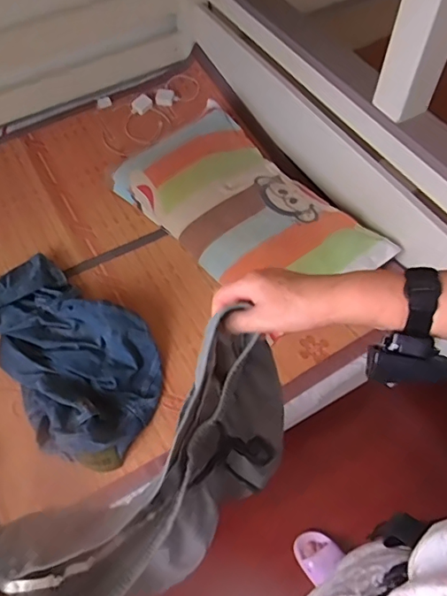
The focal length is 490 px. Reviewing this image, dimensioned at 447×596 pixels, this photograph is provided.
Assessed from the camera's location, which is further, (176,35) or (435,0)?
(176,35)

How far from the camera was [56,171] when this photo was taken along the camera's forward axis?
4.829ft

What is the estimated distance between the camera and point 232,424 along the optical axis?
1.625 feet

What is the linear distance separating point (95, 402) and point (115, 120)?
3.132ft

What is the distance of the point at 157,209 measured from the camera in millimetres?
1280

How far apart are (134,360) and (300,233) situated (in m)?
0.491

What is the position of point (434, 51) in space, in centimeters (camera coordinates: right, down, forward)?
(40.4, -47.3, 96.1)

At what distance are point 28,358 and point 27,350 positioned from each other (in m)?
0.025

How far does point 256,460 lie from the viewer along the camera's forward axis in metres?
0.457

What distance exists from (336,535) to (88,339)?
0.908 meters

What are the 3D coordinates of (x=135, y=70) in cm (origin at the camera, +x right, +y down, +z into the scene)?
(-30.4, -78.7, 171.1)

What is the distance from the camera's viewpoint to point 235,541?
1.371m

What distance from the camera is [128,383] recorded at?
1.095m

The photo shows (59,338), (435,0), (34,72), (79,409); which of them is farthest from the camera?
(34,72)

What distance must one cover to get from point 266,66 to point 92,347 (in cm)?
88.6

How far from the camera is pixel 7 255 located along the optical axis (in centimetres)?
131.3

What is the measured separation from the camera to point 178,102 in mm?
1570

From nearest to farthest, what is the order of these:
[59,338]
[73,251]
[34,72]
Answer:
1. [59,338]
2. [73,251]
3. [34,72]

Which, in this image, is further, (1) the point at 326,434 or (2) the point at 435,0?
(1) the point at 326,434

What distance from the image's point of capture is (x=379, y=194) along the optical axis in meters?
1.160

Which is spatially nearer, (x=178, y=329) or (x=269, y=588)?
(x=178, y=329)

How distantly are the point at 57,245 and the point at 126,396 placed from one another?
50.3cm

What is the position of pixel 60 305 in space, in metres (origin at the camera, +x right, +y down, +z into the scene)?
(-0.387, 0.018, 1.160)
